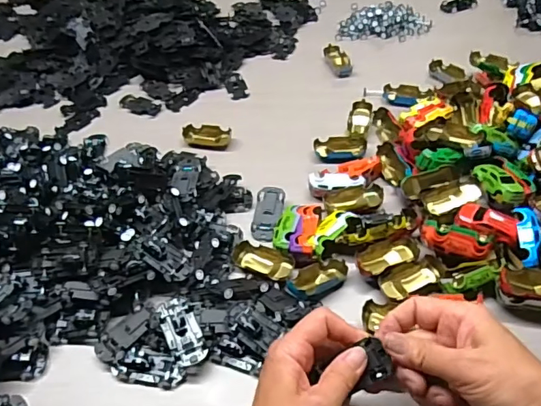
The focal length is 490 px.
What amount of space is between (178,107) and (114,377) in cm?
39.5

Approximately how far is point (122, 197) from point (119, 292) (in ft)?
0.37

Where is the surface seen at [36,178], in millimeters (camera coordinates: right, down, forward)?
(-258, -27, 543)

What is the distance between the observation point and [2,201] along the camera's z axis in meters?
0.51

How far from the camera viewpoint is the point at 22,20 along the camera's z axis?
0.90m

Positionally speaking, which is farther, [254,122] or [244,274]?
[254,122]

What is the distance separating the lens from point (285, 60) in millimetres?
770

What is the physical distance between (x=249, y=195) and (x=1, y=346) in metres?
0.29

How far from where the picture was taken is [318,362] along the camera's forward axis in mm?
362

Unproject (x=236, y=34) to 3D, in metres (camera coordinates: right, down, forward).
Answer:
(-0.054, -0.272, 0.795)

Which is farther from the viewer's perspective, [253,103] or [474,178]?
[253,103]

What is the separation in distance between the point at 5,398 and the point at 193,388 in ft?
0.53

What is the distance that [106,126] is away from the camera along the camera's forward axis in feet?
2.24

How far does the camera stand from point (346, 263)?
49.0 centimetres

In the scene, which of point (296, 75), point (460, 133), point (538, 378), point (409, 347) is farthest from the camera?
point (296, 75)

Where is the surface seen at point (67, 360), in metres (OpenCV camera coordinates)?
(-0.184, 0.144, 0.449)

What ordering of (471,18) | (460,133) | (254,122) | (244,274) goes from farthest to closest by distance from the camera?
1. (471,18)
2. (254,122)
3. (460,133)
4. (244,274)

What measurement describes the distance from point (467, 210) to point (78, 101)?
21.73 inches

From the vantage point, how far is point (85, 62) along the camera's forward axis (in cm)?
76.7

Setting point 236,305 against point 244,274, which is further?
point 244,274

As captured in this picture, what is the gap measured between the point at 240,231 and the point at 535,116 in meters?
0.36

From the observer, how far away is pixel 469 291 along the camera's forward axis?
0.45 m

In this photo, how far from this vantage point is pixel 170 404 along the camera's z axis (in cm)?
41.7
